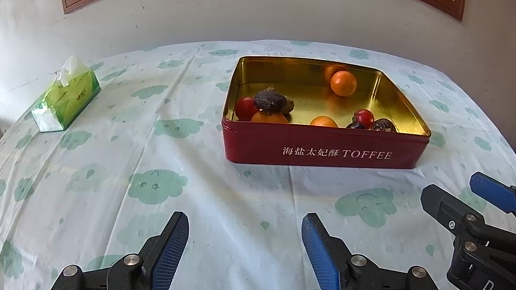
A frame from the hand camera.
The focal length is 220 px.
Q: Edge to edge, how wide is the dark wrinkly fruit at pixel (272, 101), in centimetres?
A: That'd be about 3.2cm.
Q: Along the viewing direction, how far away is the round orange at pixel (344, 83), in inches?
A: Close to 11.8in.
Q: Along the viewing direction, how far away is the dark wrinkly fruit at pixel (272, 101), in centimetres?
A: Its depth is about 21.6cm.
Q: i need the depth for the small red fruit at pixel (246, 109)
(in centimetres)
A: Around 25.9cm.
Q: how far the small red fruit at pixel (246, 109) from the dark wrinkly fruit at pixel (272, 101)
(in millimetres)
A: approx 51mm
